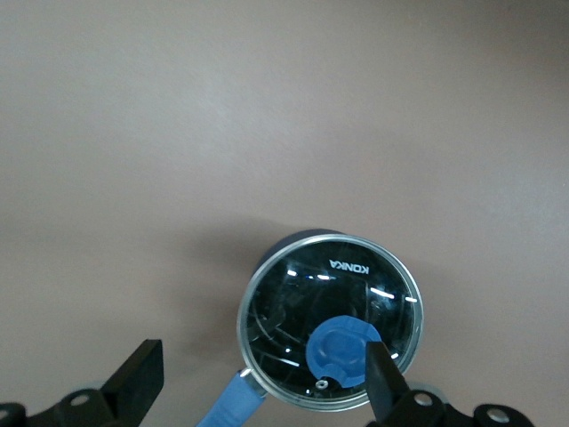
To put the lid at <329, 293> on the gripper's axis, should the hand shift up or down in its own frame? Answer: down
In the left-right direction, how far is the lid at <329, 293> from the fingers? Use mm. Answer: 49 millimeters to the right
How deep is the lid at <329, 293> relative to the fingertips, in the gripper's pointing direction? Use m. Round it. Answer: 0.15 meters
